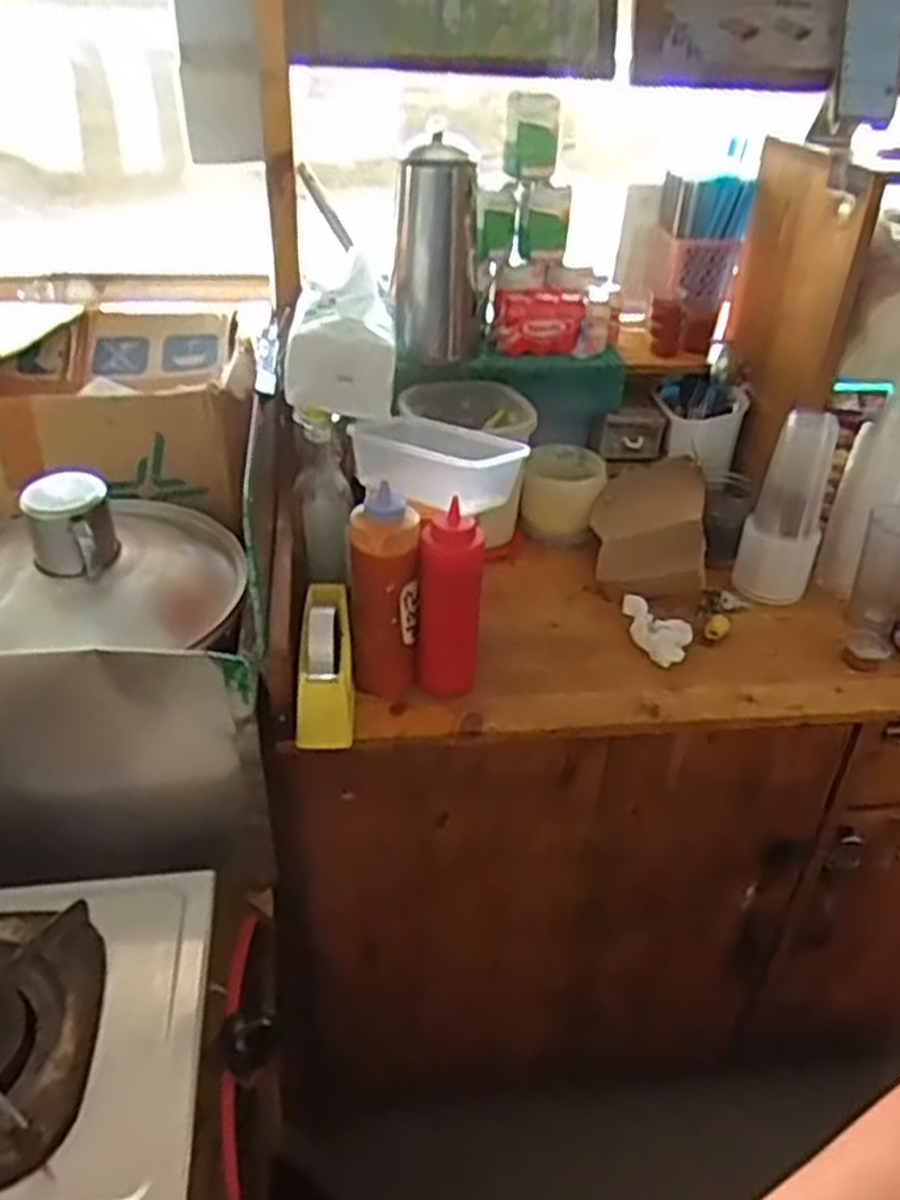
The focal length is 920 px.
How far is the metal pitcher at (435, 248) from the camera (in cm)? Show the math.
Edge pixels: (434, 132), (438, 366)
Actual size ≈ 30.6 cm
Size in the image = √((438 - 434)² + (366 - 132)²) = 234 px
Distance from the camera = focal length · actual size / size in the image = 920 · 30.6 / 234 = 120.3 cm
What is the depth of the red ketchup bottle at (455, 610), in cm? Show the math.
Edge pixels: (454, 497), (448, 698)
Actual size ≈ 21.2 cm
Size in the image = √((454 - 448)² + (698 - 497)²) = 201 px
Distance from the camera = focal length · actual size / size in the image = 920 · 21.2 / 201 = 97.0 cm
